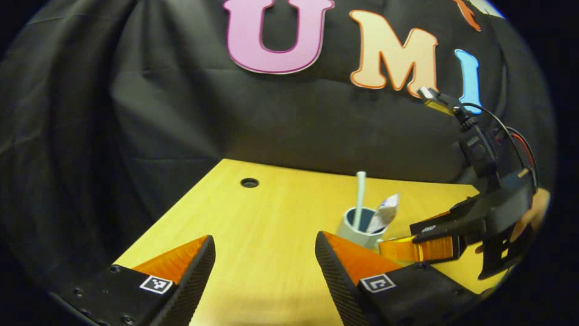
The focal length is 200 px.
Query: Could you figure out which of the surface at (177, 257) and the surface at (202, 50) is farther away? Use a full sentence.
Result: Between the surface at (202, 50) and the surface at (177, 257), the one that lies farther from the camera is the surface at (202, 50).
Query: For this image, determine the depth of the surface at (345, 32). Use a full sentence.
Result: Along the camera's viewing axis, the surface at (345, 32) is 42.3 cm out.
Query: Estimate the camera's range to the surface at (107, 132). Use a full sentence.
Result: Along the camera's viewing axis, the surface at (107, 132) is 43.1 cm out.
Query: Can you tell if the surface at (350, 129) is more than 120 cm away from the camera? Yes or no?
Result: No.
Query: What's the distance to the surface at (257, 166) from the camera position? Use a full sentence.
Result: The scene depth at the surface at (257, 166) is 62.1 cm.
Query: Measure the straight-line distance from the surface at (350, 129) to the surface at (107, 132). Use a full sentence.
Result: From the surface at (350, 129) to the surface at (107, 132) it is 80.3 cm.
